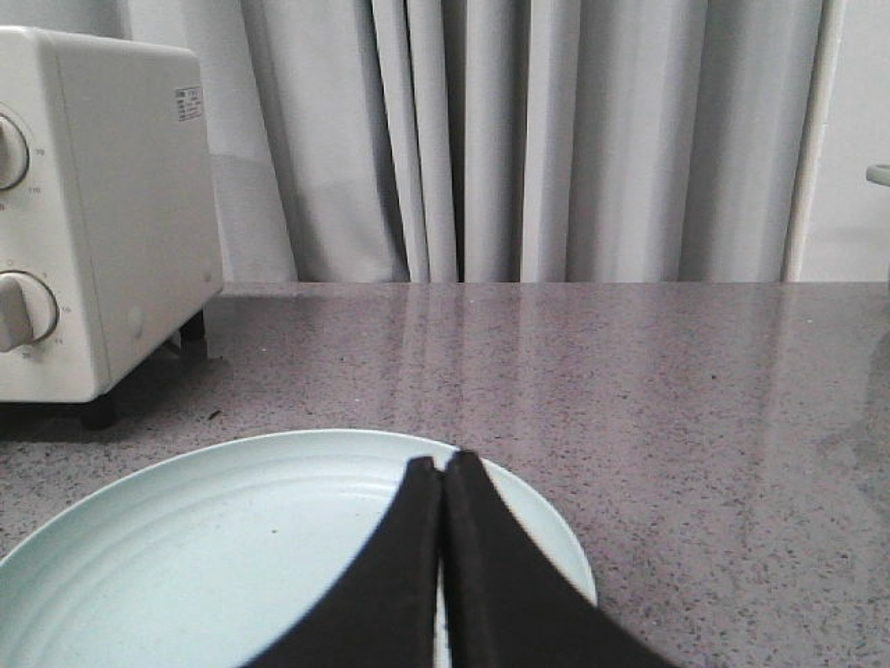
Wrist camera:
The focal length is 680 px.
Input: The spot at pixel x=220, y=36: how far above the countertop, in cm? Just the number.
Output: 22.2
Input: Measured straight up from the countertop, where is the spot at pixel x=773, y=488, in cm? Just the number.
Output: 0.0
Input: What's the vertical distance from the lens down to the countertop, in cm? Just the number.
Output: 17.4
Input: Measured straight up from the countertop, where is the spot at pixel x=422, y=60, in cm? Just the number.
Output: 20.2
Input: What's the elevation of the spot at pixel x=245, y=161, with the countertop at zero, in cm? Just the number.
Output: 11.5
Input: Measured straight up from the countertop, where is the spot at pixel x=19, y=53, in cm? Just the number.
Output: 19.0
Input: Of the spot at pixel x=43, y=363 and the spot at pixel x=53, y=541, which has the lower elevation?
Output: spot at pixel x=53, y=541
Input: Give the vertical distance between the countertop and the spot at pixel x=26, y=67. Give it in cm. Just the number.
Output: 18.5
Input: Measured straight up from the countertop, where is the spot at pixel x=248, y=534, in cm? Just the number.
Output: 0.0
